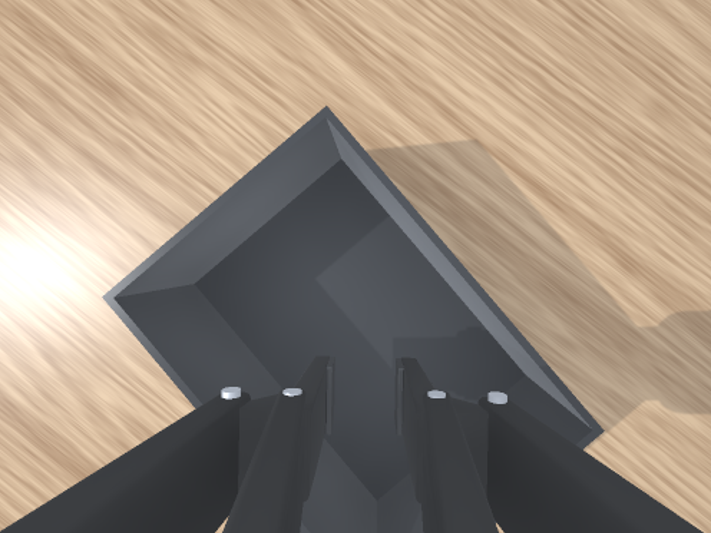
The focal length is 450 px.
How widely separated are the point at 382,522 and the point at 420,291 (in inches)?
3.59

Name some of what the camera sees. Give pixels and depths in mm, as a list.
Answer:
- bin (349,301): 192 mm

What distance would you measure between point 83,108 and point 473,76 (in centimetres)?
17.2

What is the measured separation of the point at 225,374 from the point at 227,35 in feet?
0.473

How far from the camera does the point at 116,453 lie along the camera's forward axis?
0.202m

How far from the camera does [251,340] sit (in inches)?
7.67

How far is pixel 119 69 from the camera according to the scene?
197 mm

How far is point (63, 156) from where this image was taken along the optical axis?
0.199m

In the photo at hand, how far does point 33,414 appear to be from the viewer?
204 millimetres

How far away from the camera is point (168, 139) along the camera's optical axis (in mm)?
197

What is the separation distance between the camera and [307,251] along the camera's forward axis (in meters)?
0.192

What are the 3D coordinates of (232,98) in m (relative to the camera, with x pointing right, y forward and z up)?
(-0.054, 0.195, 0.074)

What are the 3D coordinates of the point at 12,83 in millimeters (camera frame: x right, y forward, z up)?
(-151, 199, 81)

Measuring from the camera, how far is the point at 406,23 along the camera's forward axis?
190 mm

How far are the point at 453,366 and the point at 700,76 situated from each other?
16.5 centimetres
